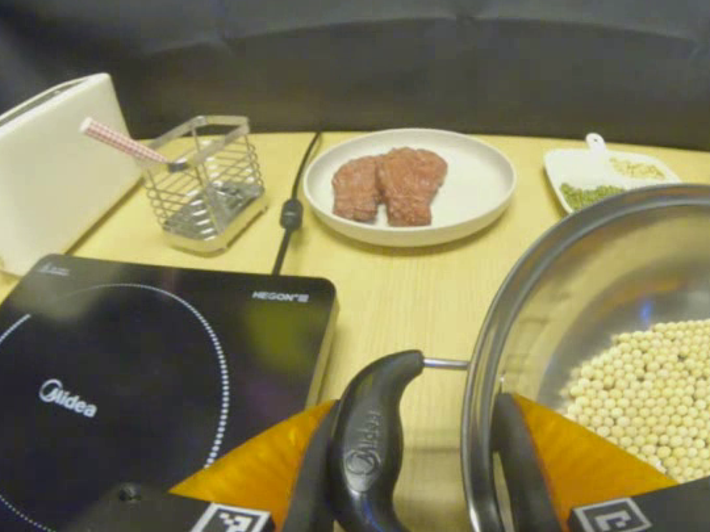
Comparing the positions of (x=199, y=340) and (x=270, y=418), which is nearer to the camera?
(x=270, y=418)

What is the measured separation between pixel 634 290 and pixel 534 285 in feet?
0.307

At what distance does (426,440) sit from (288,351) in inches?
4.00

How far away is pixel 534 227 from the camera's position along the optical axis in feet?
1.247

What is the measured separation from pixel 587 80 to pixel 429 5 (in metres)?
0.239

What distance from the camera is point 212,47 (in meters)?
0.514

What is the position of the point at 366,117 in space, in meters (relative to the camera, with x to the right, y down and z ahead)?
(0.012, -0.237, 0.560)

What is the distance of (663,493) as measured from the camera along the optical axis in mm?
59

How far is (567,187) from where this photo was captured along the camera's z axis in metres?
0.395

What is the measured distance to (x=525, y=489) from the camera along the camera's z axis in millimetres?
81

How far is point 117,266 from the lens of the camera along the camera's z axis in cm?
29.8

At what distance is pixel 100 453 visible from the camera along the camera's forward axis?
7.01 inches

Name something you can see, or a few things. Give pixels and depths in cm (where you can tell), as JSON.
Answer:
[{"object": "induction cooktop", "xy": [125, 388], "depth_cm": 21.2}, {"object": "toaster", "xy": [26, 164]}]

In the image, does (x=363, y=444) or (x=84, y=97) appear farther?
(x=84, y=97)

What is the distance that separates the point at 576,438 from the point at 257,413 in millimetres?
151

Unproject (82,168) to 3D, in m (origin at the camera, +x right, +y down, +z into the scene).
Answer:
(-0.334, -0.119, 0.417)

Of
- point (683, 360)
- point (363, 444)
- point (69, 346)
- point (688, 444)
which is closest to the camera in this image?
point (363, 444)

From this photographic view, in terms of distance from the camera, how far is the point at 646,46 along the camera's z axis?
380mm
